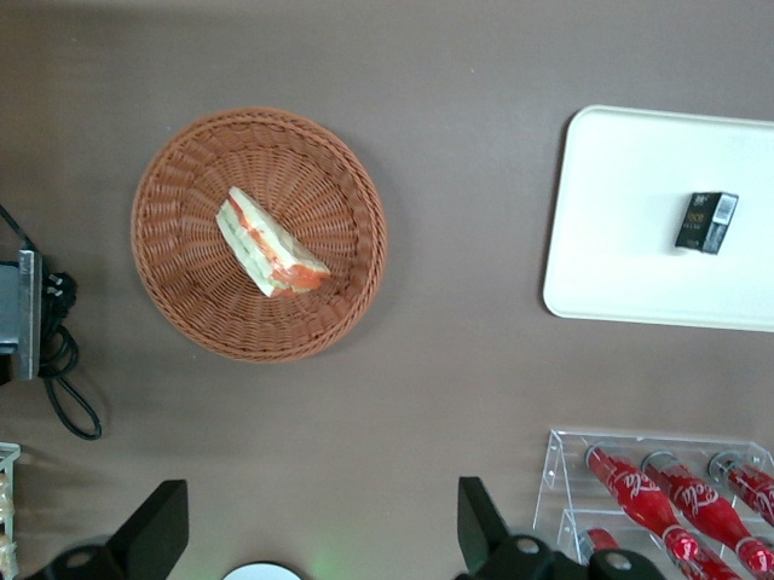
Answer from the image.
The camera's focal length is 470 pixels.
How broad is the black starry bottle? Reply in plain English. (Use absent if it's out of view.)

absent

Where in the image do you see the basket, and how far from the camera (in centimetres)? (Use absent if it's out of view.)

[171, 291], 55.7 cm

